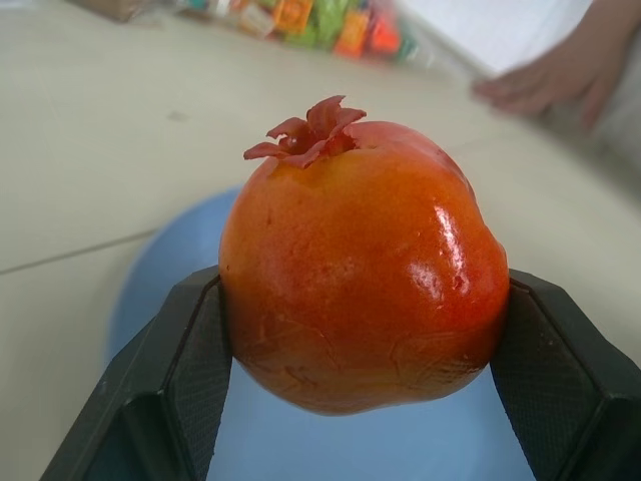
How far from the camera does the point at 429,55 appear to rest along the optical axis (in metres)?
0.511

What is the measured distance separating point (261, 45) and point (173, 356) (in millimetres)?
421

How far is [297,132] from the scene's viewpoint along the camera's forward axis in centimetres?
8.9

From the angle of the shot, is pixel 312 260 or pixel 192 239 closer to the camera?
pixel 312 260

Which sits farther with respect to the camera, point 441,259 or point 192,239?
point 192,239

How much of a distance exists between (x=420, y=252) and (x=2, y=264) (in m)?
0.168

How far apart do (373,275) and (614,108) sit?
63.0 cm

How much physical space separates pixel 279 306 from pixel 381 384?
0.025m

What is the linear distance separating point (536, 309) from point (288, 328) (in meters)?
0.047

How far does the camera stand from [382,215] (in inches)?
2.86

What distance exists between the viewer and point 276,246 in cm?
7.6

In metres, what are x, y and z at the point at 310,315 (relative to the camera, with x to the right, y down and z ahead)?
(-0.002, 0.013, 0.074)

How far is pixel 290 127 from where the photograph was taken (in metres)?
0.090

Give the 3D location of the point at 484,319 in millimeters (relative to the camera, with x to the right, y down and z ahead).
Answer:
(32, 15, 77)

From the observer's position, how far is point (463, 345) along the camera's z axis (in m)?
0.076

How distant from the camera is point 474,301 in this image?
75 mm

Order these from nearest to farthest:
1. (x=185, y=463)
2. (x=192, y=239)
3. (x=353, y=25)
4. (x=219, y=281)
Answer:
(x=185, y=463) < (x=219, y=281) < (x=192, y=239) < (x=353, y=25)

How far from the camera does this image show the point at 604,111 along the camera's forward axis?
1.764 ft

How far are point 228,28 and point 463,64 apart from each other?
376 millimetres

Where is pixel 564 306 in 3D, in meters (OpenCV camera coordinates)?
(0.046, 0.012, 0.074)

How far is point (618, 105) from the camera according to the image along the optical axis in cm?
52.8

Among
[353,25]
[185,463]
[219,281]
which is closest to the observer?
[185,463]
